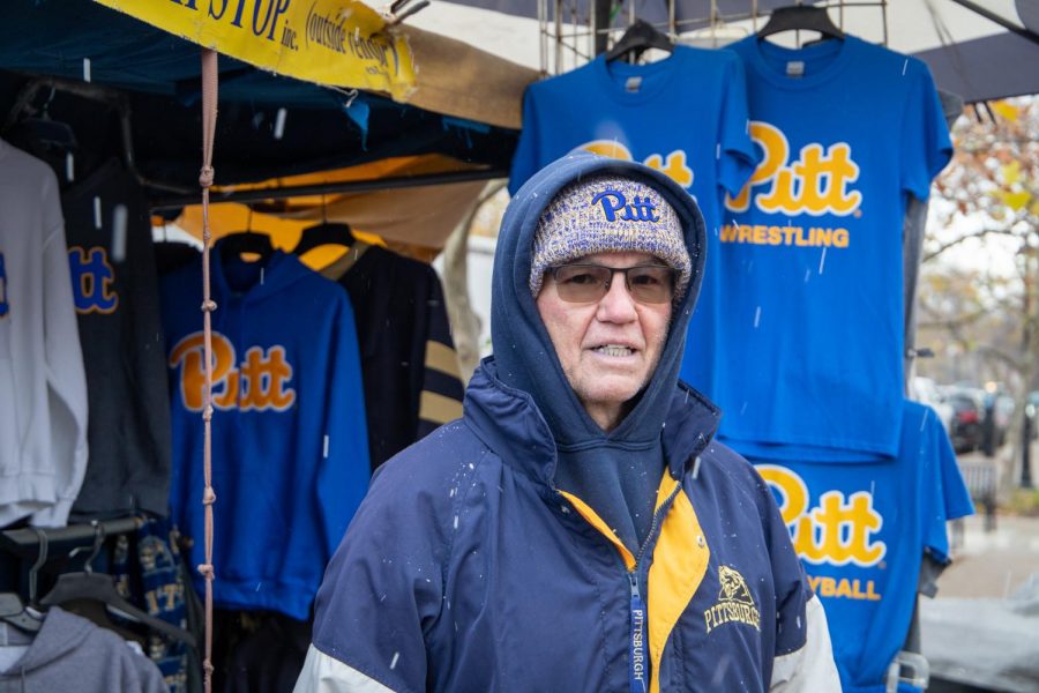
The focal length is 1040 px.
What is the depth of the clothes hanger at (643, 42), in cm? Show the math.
Edge pixels: (605, 57), (670, 38)
Actual size ≈ 25.5 cm
Size in the image = sqrt((670 - 605)^2 + (57 - 38)^2) = 68 px
Depth = focal length * actual size / size in the image = 1040 * 25.5 / 68 = 390.0 cm
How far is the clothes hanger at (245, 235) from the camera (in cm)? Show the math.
Edge pixels: (219, 250), (255, 218)
Actual size ≈ 18.9 cm
Size in the image = sqrt((255 - 219)^2 + (250 - 218)^2) = 48 px
Depth = focal length * actual size / size in the image = 1040 * 18.9 / 48 = 409.5 cm
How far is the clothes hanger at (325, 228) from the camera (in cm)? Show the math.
Edge pixels: (327, 204), (296, 254)
Actual size ≈ 23.8 cm
Size in the image = sqrt((327 - 296)^2 + (254 - 204)^2) = 59 px
Depth = focal length * actual size / size in the image = 1040 * 23.8 / 59 = 419.5 cm
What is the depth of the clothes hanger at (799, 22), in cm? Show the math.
Edge pixels: (756, 33), (844, 33)
Actual size ≈ 32.0 cm
Size in the image = 844 - 756 = 88 px
Depth = focal length * actual size / size in the image = 1040 * 32.0 / 88 = 378.2 cm
